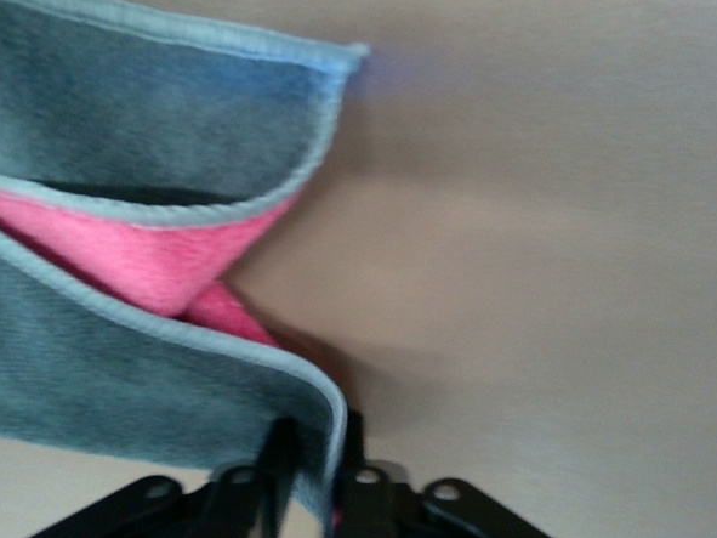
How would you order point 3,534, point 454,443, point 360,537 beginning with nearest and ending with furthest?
point 360,537
point 454,443
point 3,534

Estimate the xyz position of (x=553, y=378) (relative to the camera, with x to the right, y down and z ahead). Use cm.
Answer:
(5.8, 3.3, 14.1)

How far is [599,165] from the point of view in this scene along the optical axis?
0.354 ft

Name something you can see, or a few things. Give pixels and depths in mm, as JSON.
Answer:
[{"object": "towel", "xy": [142, 271], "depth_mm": 104}]

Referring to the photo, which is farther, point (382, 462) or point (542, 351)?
point (382, 462)

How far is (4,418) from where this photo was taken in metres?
0.134

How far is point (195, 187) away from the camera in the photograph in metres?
0.109

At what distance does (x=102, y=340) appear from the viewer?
121 millimetres

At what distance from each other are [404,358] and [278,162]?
0.070 metres

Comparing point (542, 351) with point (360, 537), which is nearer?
point (360, 537)

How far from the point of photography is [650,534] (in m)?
0.175

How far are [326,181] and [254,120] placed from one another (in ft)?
0.074

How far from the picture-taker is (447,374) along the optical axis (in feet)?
0.472

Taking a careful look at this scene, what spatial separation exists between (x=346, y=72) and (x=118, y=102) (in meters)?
0.051

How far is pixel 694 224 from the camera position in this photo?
0.113 m

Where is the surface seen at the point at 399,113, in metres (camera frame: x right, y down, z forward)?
(0.009, -0.035, 0.106)

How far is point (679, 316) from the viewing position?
0.126 m

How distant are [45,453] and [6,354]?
0.272 feet
